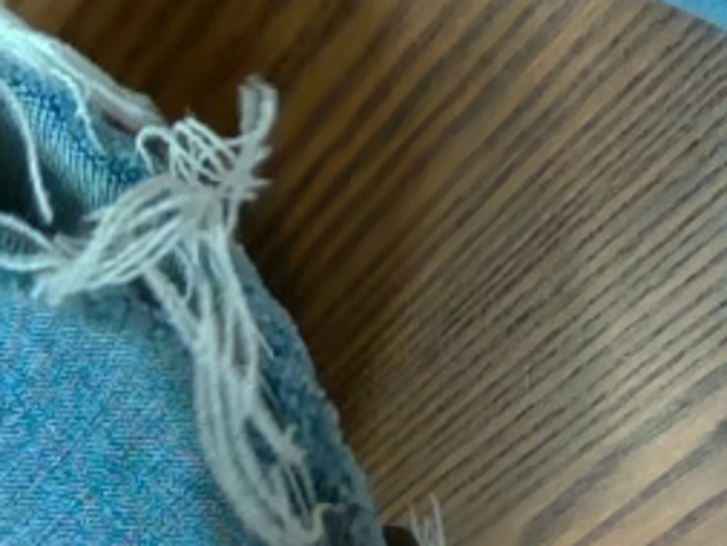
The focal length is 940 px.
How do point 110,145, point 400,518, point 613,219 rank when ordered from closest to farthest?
1. point 110,145
2. point 613,219
3. point 400,518

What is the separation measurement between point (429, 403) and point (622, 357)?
3.6cm

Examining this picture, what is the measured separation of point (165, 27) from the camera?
14.7 cm

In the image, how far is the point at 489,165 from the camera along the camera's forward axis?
0.150 meters

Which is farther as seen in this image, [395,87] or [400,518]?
[400,518]

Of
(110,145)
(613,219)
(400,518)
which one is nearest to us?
(110,145)

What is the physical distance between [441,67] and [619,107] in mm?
28

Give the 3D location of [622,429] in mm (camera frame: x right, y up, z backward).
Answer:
(47, -28, -170)

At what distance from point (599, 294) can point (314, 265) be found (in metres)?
0.049

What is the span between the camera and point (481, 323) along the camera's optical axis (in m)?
0.165

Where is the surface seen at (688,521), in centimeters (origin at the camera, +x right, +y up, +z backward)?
(6.1, -4.7, -17.8)

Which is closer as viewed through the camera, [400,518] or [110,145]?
[110,145]

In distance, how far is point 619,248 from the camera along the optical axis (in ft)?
0.501

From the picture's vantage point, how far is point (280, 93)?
0.491 ft

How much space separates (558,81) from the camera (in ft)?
0.462

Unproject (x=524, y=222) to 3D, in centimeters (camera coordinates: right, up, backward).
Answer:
(2.6, 0.8, -15.4)

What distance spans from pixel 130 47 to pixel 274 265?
0.045 metres

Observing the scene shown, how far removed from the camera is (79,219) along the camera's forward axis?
0.133 m

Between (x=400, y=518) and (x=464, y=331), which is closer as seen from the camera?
(x=464, y=331)

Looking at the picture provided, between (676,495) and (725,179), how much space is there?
0.210 feet

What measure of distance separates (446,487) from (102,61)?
10.2 cm

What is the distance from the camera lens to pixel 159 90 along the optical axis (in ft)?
0.502

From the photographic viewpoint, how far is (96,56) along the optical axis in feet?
0.499
